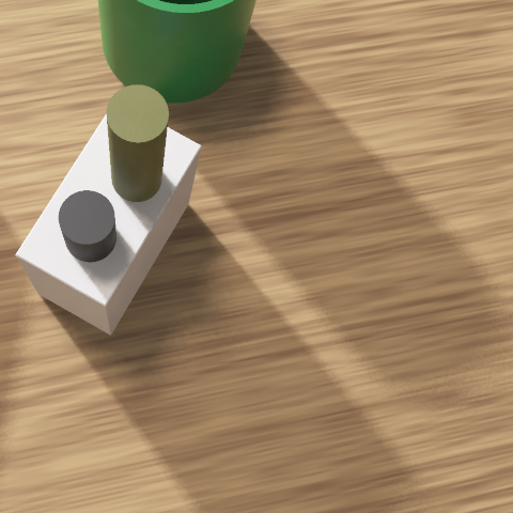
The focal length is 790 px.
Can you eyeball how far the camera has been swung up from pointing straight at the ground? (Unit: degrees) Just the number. 16
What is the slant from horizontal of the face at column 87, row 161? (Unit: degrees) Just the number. 0
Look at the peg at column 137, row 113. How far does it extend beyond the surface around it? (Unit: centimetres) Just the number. 5.8
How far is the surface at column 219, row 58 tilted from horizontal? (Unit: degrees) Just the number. 89
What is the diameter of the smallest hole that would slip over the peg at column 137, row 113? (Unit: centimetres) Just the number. 1.9
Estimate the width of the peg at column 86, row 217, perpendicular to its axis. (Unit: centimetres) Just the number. 1.9
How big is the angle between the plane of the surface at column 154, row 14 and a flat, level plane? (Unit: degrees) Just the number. 90
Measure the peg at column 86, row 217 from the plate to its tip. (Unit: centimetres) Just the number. 2.5
